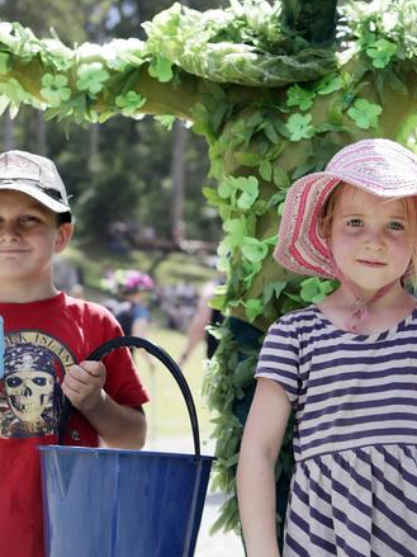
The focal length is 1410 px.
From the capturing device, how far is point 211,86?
3.14 metres

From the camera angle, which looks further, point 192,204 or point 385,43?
point 192,204

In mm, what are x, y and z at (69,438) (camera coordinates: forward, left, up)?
(2835, 280, -321)

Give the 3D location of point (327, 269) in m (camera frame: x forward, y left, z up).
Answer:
(2.72, -0.23, 0.02)

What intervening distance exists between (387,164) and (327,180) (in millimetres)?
115

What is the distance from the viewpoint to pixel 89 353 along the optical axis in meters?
2.86

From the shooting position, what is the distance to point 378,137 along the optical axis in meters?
3.02

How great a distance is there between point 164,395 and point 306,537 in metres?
14.5

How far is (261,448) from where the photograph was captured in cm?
254

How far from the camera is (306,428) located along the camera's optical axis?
2.54m

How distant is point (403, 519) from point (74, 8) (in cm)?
2870

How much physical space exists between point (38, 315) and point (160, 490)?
0.52 metres

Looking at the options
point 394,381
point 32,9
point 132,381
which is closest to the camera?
point 394,381

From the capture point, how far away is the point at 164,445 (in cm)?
1199

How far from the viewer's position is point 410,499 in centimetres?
242

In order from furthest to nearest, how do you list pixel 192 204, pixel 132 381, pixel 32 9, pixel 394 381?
pixel 192 204 > pixel 32 9 > pixel 132 381 > pixel 394 381

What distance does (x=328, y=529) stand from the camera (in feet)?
8.03

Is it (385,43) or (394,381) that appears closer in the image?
(394,381)

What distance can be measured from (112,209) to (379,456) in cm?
3084

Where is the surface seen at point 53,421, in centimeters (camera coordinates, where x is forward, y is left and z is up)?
(279, 31, -28)

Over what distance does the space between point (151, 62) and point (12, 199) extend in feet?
1.67

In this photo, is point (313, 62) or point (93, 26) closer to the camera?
point (313, 62)

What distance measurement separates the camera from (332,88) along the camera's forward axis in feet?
10.0
